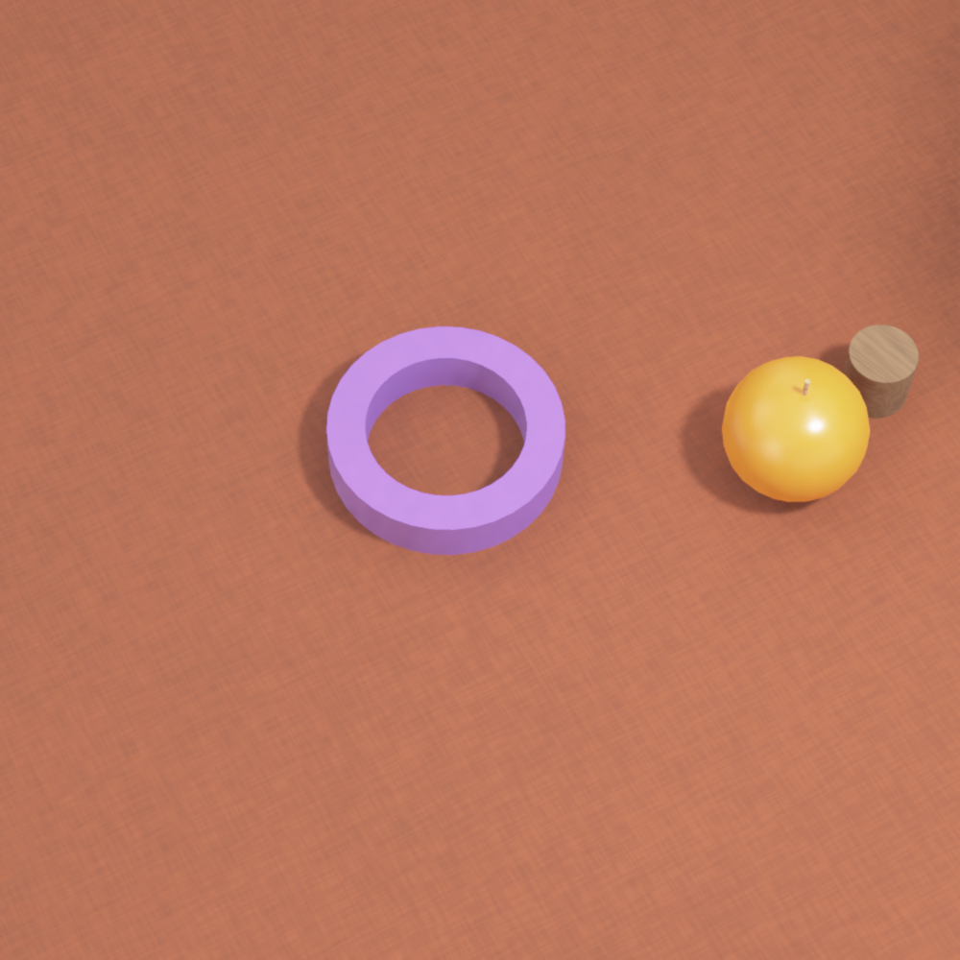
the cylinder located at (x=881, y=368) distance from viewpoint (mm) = 1163
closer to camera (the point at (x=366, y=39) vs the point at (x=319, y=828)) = point at (x=319, y=828)
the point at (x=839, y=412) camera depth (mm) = 1118
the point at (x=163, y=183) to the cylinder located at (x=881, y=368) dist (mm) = 374
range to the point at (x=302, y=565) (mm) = 1140
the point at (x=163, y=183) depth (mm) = 1250
